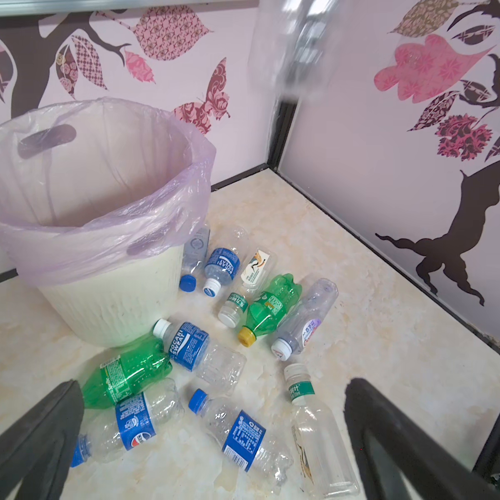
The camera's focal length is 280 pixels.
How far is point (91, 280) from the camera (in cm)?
32.0
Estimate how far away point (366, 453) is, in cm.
8.7
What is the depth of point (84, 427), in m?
0.408
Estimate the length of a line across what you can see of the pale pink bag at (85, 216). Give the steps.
Actual size ≈ 27.2 cm
Opposite edges: (22, 276), (186, 123)
Size in pixels = √((186 - 22)² + (276 - 123)²) = 224 px
